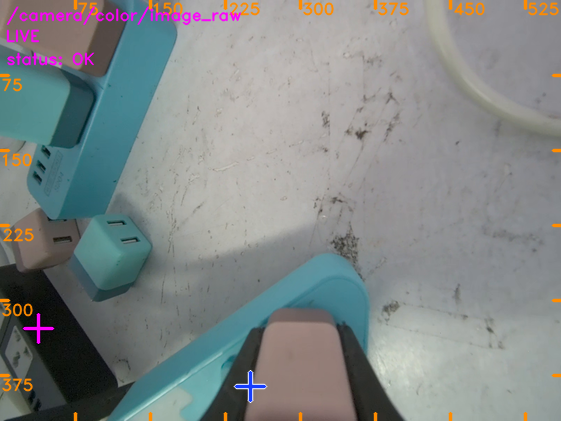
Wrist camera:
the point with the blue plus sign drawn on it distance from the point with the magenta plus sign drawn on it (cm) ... 24.9
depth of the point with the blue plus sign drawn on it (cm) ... 7.0
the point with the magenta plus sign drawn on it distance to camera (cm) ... 21.9
